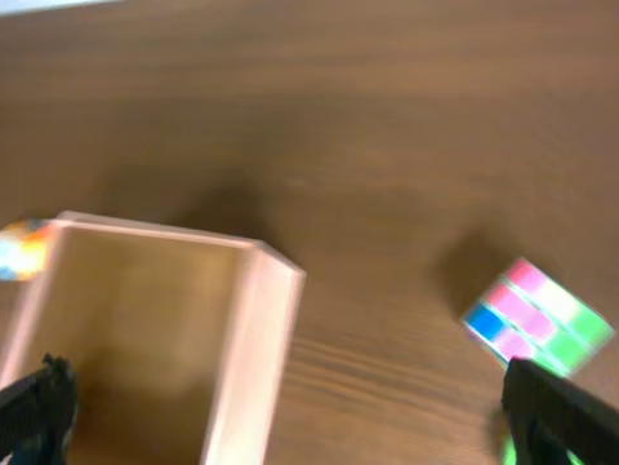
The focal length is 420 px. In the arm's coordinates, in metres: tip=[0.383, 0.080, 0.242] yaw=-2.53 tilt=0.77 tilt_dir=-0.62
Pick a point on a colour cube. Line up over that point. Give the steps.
Colour cube: at (529, 320)
Spot straight below the gripper: (379, 365)
Gap right in the image ~ 0.095 m
Gap up in the image ~ 0.027 m
Image right, in the arm's axes = (cos(yaw), sin(yaw)) = (cos(-2.53), sin(-2.53)) = (-0.819, -0.574)
Image up, in the arm's axes = (-sin(yaw), cos(yaw)) = (0.574, -0.819)
Move = gap right * image right + gap up * image up = 0.095 * (-0.819, -0.574) + 0.027 * (0.574, -0.819) = (-0.062, -0.077) m
New position = tip + move = (0.383, 0.080) + (-0.062, -0.077) = (0.321, 0.003) m
Length of the move = sqrt((-0.062)**2 + (-0.077)**2) = 0.099 m
Already lined up (within 0.02 m)? 0.099 >= 0.02, so no
